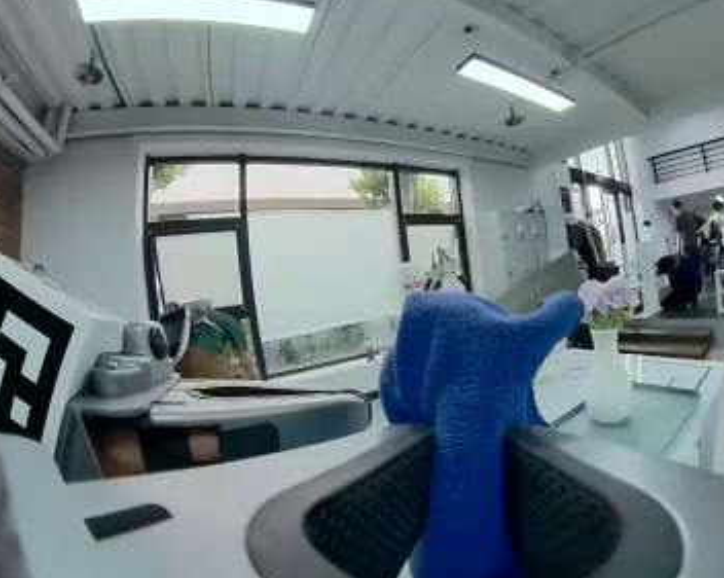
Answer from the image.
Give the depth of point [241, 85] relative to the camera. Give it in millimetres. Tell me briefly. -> From the viewpoint of this photo, point [241, 85] is 2433 mm away.
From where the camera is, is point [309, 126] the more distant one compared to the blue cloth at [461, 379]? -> yes
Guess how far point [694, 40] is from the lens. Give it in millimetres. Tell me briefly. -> Looking through the camera, point [694, 40] is about 1108 mm away.
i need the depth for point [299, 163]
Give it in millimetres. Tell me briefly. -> Measured from the camera, point [299, 163] is 3349 mm away.
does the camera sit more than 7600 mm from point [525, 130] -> no
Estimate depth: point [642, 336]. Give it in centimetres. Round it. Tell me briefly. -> The range from the camera to point [642, 336] is 233 cm.
